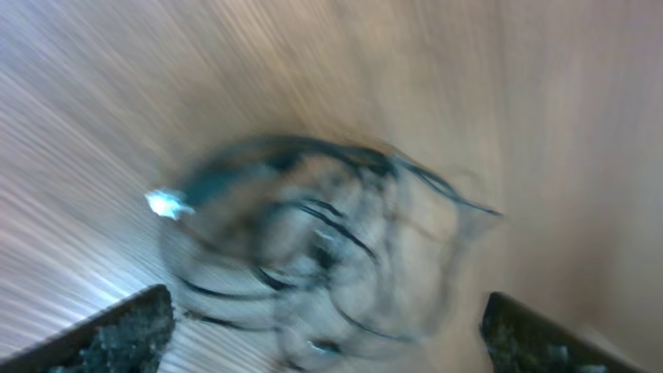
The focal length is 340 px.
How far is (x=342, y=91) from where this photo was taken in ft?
0.649

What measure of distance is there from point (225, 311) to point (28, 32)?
19.2 centimetres

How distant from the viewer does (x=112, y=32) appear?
14.0 cm

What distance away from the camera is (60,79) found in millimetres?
141

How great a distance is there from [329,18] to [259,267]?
0.542 feet

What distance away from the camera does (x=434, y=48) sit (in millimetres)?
209

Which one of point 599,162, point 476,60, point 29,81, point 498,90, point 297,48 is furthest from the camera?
point 599,162

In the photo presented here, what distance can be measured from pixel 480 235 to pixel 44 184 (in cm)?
33.9

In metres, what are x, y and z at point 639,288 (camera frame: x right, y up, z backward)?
(0.564, -0.185, -0.610)

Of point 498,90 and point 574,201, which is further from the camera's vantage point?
point 574,201

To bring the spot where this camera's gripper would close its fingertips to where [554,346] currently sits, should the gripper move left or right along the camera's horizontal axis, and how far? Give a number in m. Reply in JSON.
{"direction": "right", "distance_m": 0.045}

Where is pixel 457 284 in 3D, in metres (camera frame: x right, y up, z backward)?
(0.136, -0.105, -0.364)

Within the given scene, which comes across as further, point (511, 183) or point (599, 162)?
point (599, 162)

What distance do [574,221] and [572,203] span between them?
3.8 cm

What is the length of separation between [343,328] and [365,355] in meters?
0.066

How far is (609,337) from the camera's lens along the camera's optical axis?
0.771m

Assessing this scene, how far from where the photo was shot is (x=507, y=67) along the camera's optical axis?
24.2 cm

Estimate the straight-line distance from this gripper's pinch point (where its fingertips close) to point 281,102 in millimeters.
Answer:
124

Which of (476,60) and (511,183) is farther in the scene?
(511,183)

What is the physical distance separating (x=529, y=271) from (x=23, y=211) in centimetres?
48.9

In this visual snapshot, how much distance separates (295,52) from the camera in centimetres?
17.6

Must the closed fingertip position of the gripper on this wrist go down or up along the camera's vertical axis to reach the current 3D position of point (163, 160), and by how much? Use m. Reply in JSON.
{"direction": "up", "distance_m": 0.048}

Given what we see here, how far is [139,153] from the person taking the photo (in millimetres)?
168

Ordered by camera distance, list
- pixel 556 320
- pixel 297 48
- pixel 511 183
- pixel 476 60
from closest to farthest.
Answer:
pixel 297 48 → pixel 476 60 → pixel 511 183 → pixel 556 320

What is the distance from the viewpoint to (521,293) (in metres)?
0.448

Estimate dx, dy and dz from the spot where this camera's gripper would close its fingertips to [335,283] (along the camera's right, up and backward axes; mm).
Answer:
(3, -46, -183)

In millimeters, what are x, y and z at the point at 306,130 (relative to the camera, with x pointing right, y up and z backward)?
(-16, 34, -200)
